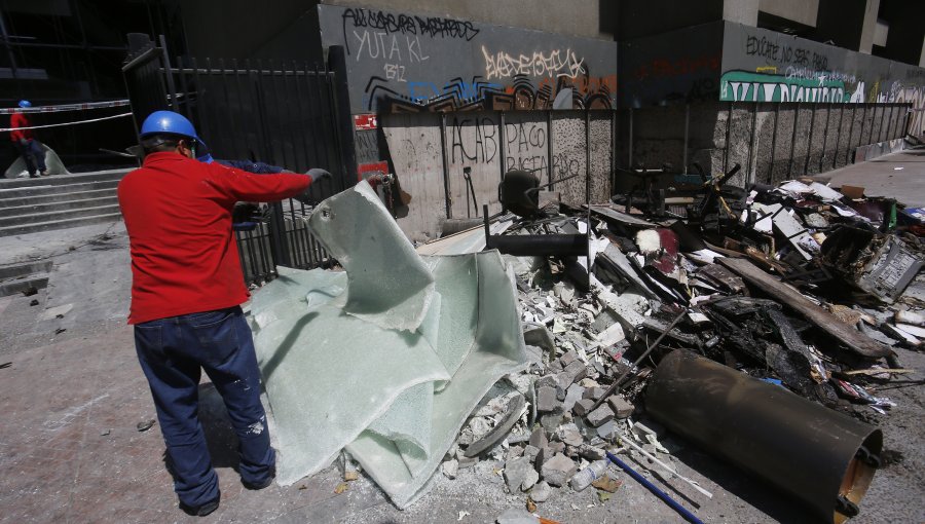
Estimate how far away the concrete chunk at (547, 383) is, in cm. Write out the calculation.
Edge pixels: (535, 386), (561, 388)
Physical size ≈ 18.9 cm
Size in the image = √((561 - 535)² + (388 - 386)²) = 26 px
Focal length ≈ 460 px
Depth = focal length × physical size / size in the image = 460 × 18.9 / 26 = 334.4 cm
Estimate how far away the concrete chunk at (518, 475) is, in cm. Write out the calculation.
Edge pixels: (512, 459), (527, 490)
Physical size ≈ 19.8 cm
Size in the image = √((527 - 512)² + (490 - 459)²) = 34 px
Depth = focal length × physical size / size in the image = 460 × 19.8 / 34 = 267.9 cm
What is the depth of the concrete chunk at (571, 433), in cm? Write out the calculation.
Edge pixels: (556, 435), (582, 435)
Physical size ≈ 16.3 cm
Size in the image = 582 - 556 = 26 px
Depth = focal length × physical size / size in the image = 460 × 16.3 / 26 = 288.4 cm
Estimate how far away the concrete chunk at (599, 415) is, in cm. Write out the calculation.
Edge pixels: (588, 424), (611, 409)
Physical size ≈ 18.1 cm
Size in the image = √((611 - 588)² + (424 - 409)²) = 27 px
Depth = focal length × physical size / size in the image = 460 × 18.1 / 27 = 308.4 cm
